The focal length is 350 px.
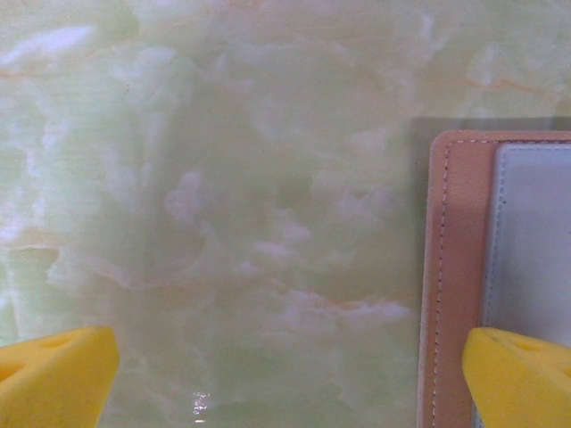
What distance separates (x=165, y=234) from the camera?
0.102 metres

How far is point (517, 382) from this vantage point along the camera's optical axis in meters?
0.071

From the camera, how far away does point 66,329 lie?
0.102 m

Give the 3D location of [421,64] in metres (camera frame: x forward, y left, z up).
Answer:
(0.099, -0.039, 0.042)

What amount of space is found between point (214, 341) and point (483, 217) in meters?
0.081

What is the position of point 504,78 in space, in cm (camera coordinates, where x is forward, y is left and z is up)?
(9.8, -6.2, 3.8)

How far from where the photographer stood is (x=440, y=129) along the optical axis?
0.099 meters

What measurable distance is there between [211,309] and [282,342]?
0.074 ft

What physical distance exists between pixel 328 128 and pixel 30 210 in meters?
0.091

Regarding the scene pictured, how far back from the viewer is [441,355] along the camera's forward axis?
97 mm

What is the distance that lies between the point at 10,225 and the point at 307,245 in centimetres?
8.8

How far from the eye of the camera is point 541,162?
0.293 ft

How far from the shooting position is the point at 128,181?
10.2 centimetres

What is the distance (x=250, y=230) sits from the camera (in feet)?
0.330

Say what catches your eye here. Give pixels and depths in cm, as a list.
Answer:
- card holder (455, 267): 9.5 cm
- green marbled worktop (223, 196): 10.1 cm
